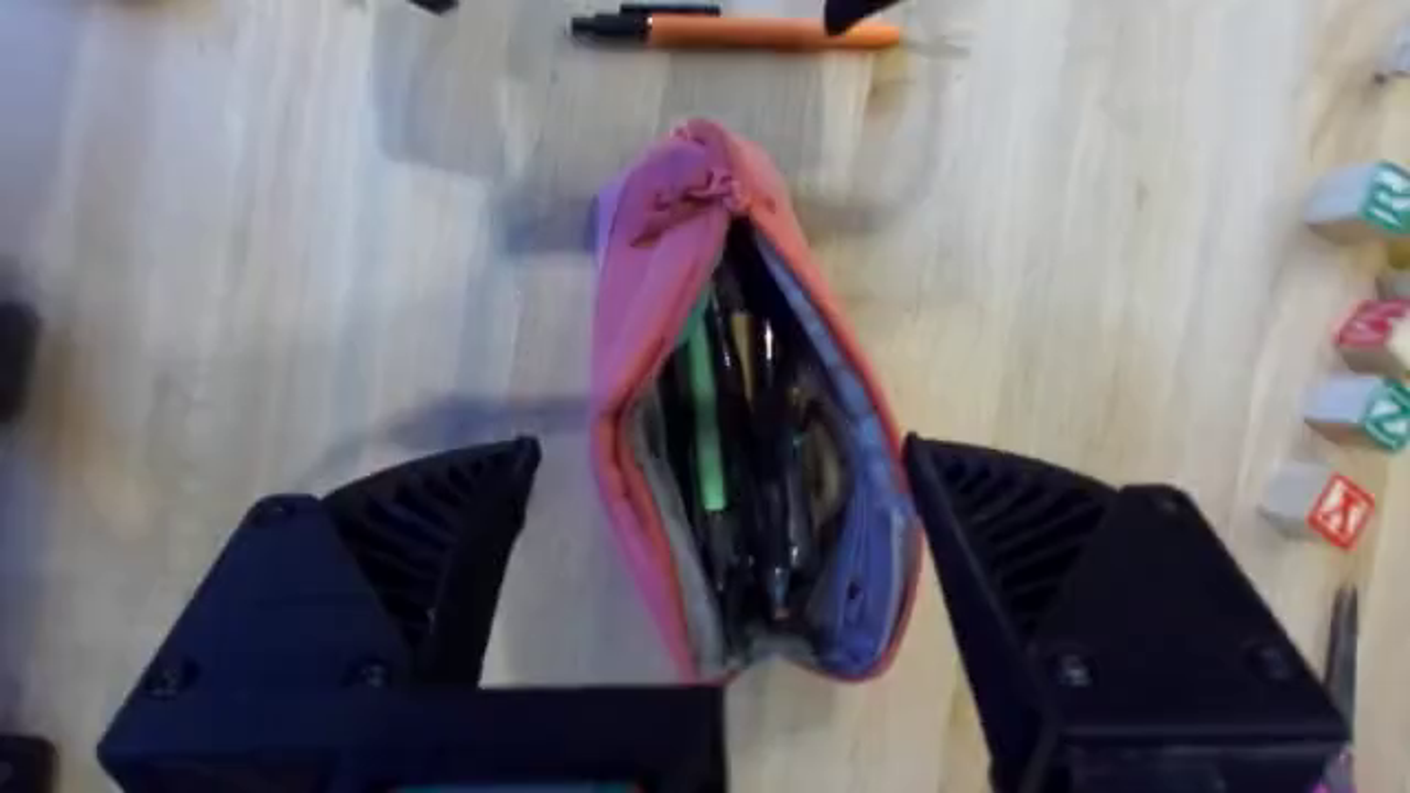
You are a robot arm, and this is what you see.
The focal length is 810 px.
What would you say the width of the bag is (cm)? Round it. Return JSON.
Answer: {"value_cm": 10}
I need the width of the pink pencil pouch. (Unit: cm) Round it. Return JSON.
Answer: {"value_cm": 10}
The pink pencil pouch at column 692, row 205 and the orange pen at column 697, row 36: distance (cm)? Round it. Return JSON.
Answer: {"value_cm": 12}
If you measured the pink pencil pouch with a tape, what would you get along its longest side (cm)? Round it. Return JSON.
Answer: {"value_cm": 22}
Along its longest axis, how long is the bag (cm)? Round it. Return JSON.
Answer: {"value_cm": 22}
